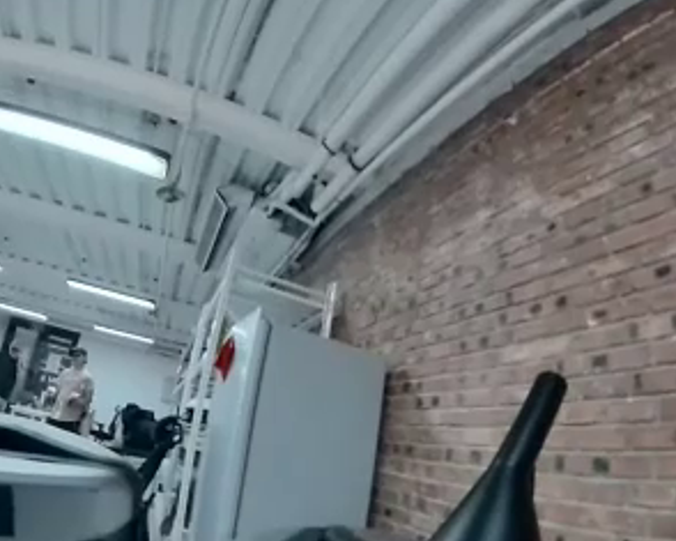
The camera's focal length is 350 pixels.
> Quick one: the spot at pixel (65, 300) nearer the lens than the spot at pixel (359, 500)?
No.
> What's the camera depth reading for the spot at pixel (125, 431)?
The depth is 5.36 m.
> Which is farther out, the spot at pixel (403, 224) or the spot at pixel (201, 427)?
The spot at pixel (403, 224).
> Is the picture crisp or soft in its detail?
The picture is soft and somewhat blurry, with little fine detail.
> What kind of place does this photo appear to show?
It shows an indoor workspace with a brick wall and exposed ceiling pipes.
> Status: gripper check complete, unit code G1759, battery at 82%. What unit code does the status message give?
G1759
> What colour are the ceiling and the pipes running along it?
White
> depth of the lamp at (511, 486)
Somewhere near 0.30 m.
